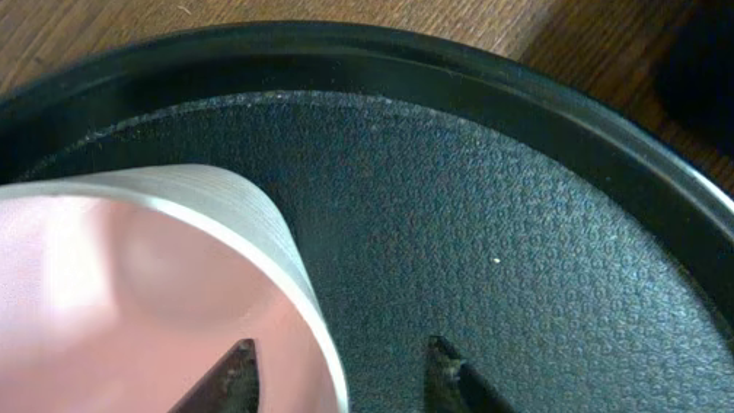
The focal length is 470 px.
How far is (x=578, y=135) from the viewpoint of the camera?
0.14 meters

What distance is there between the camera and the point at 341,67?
0.469ft

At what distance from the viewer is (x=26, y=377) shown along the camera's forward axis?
0.13 meters

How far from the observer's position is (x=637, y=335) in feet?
0.52

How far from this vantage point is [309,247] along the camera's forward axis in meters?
0.15

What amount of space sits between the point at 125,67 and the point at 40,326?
0.271 ft

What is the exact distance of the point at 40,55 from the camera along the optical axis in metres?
0.15

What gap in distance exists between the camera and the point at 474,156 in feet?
0.50

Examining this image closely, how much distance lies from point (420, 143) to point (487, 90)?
0.085ft

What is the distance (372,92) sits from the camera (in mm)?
150

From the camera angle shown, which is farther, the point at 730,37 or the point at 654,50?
the point at 654,50

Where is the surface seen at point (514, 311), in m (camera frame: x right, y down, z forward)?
(0.048, 0.034, 0.157)

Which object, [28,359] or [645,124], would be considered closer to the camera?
[28,359]

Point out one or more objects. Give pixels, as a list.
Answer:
- pink cup (69, 311)

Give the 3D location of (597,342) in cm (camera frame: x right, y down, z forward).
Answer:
(7.5, 4.4, 15.7)

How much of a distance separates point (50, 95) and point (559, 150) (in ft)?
0.52

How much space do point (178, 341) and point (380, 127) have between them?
10.0 cm
